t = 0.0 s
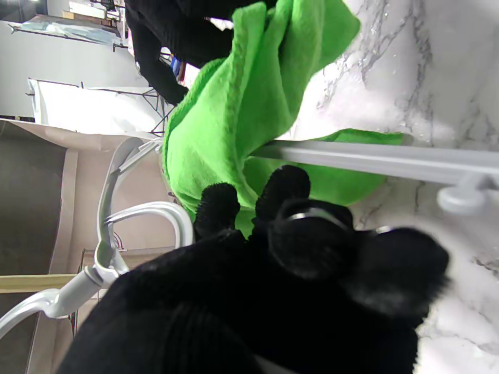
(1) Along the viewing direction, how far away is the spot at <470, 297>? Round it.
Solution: 20 centimetres.
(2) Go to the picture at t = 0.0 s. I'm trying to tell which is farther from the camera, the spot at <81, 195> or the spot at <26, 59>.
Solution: The spot at <26, 59>.
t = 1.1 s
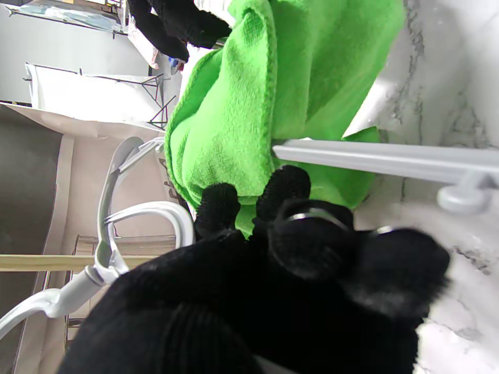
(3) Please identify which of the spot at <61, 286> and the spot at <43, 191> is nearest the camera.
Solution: The spot at <61, 286>.
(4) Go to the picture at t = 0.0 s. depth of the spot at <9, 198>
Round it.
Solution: 61 centimetres.
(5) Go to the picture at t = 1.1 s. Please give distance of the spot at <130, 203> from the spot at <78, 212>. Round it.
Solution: 12 centimetres.
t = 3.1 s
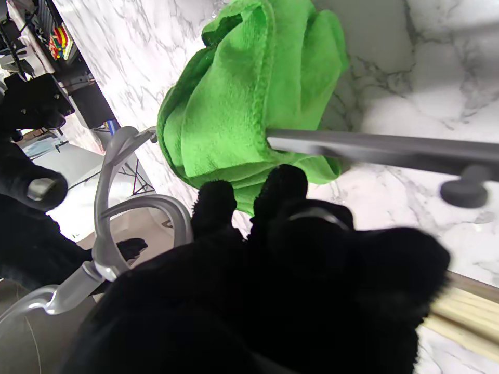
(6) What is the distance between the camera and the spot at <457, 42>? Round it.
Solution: 18 centimetres.
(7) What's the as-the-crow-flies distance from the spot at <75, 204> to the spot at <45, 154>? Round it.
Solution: 66 centimetres.
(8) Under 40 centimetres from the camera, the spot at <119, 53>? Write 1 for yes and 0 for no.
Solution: 0
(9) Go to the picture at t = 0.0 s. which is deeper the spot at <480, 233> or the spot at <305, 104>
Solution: The spot at <305, 104>.
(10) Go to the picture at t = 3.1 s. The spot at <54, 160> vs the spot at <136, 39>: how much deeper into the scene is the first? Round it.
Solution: 258 centimetres.
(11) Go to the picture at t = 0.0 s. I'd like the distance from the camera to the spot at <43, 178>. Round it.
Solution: 67 centimetres.
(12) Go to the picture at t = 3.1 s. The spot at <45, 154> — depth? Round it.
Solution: 295 centimetres.
